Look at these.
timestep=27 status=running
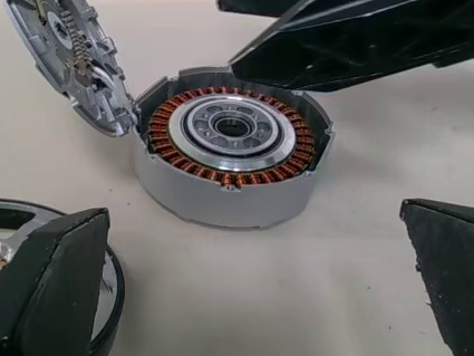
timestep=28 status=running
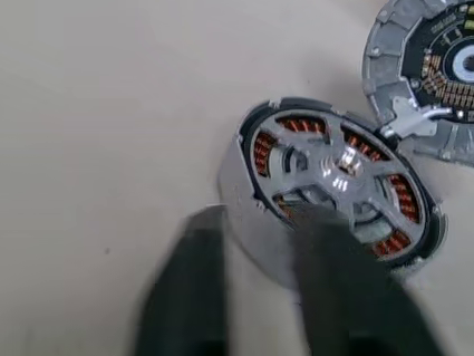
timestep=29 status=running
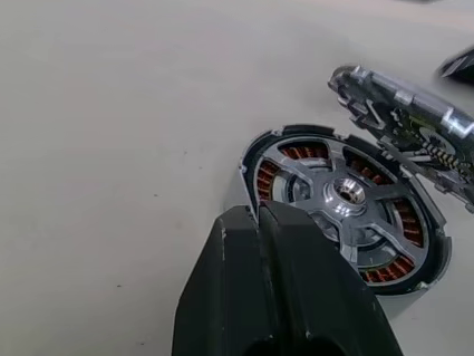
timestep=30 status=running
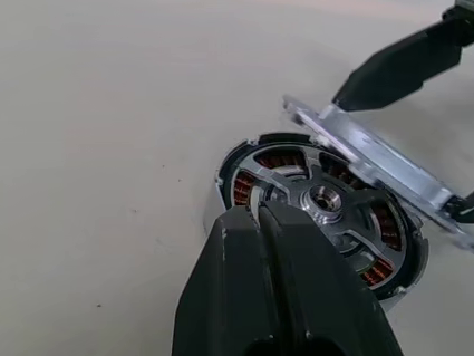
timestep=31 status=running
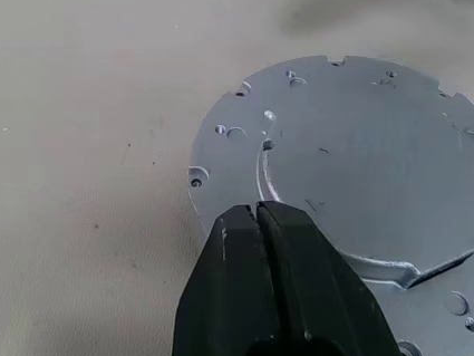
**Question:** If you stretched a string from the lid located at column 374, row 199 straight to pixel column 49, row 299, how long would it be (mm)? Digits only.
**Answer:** 94

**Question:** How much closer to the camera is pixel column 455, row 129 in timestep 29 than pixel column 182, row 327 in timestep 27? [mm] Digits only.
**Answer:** 23

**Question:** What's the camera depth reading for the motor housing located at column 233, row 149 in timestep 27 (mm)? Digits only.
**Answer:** 173

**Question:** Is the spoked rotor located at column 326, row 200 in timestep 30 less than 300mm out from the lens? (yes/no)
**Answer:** yes

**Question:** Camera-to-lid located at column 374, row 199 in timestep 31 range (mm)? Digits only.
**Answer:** 122

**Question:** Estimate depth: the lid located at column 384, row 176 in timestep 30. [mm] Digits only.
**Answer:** 170

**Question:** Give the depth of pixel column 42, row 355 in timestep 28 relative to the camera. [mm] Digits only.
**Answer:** 101

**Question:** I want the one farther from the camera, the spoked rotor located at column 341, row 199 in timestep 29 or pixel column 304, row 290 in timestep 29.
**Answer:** spoked rotor located at column 341, row 199 in timestep 29

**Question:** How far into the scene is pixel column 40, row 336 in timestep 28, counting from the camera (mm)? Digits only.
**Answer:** 103

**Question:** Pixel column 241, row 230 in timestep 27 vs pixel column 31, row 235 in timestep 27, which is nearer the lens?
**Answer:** pixel column 31, row 235 in timestep 27

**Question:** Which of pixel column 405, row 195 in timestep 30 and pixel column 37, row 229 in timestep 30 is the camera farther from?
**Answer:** pixel column 405, row 195 in timestep 30

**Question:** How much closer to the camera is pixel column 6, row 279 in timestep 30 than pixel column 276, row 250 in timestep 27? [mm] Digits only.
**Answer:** 43

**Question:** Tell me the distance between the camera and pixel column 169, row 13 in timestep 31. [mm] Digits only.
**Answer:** 194

